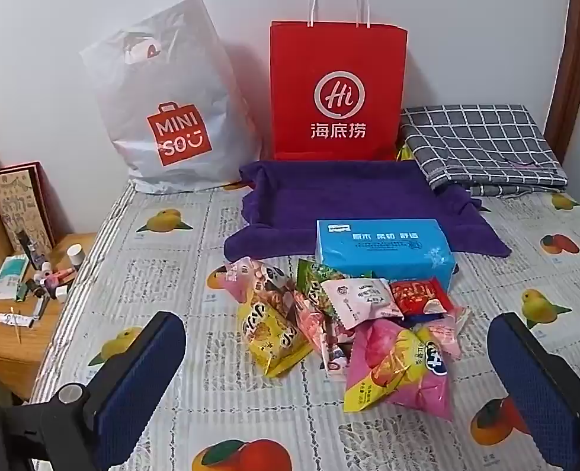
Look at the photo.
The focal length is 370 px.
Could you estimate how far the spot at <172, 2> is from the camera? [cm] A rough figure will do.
around 54 centimetres

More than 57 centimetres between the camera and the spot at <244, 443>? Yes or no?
no

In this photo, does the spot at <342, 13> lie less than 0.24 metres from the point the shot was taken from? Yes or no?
no

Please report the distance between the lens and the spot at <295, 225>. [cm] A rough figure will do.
around 53 centimetres

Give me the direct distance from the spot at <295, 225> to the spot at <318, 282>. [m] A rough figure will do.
around 0.18 metres

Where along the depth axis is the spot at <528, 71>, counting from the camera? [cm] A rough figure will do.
around 64 centimetres

